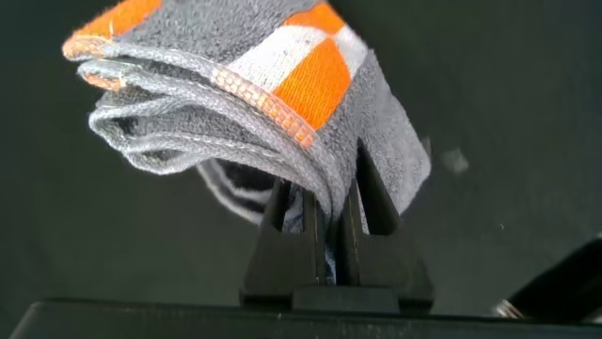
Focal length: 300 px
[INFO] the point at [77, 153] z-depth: 30.3 centimetres
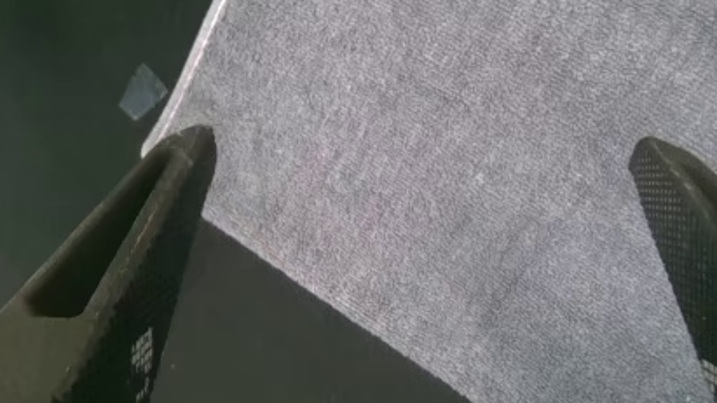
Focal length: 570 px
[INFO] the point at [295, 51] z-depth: 24.8 centimetres
